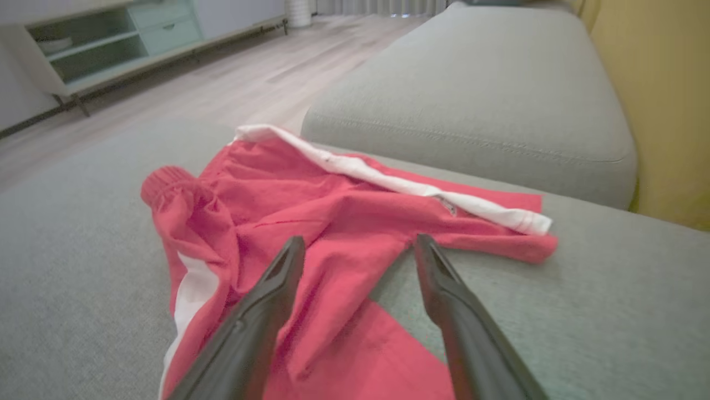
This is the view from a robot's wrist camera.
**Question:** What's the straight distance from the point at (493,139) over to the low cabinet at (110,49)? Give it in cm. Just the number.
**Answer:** 234.6

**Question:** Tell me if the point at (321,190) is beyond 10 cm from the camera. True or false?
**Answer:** true

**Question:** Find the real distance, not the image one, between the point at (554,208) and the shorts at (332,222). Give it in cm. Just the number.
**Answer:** 20.0

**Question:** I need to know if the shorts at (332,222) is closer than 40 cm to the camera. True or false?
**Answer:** true

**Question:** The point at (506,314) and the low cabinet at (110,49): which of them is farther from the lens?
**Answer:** low cabinet at (110,49)

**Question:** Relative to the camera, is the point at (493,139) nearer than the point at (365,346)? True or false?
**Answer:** false

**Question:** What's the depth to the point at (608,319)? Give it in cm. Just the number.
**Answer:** 15.2

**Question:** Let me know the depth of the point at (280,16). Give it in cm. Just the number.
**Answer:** 256.2

